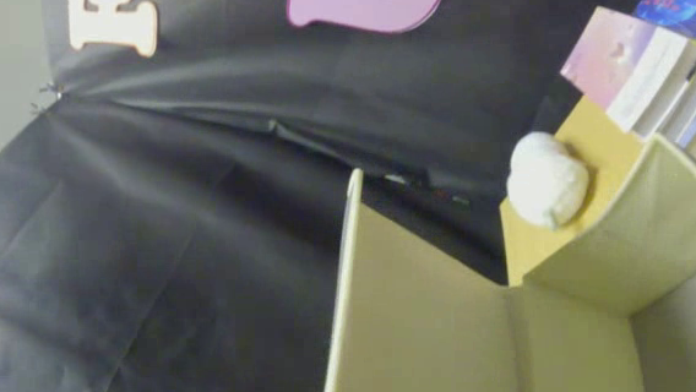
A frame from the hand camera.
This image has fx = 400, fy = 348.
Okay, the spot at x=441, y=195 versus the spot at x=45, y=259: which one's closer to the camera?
the spot at x=45, y=259
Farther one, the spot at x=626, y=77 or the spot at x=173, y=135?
the spot at x=173, y=135
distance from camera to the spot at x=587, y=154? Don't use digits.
fifty-eight centimetres
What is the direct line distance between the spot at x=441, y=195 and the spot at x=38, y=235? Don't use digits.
ninety-two centimetres
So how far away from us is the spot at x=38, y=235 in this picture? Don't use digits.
sixty-two centimetres
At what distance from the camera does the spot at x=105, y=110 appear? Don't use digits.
ninety-seven centimetres
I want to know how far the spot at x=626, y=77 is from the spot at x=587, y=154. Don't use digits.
twenty-three centimetres
